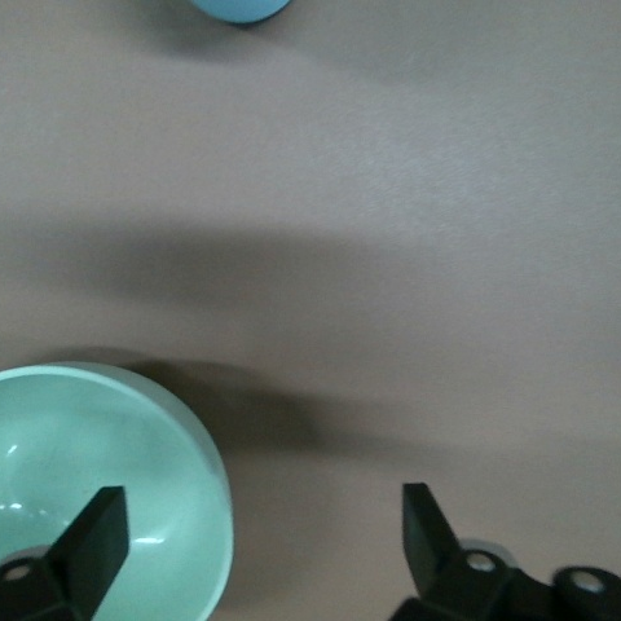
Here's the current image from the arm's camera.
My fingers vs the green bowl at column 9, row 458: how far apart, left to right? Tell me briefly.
About 12.6 centimetres left.
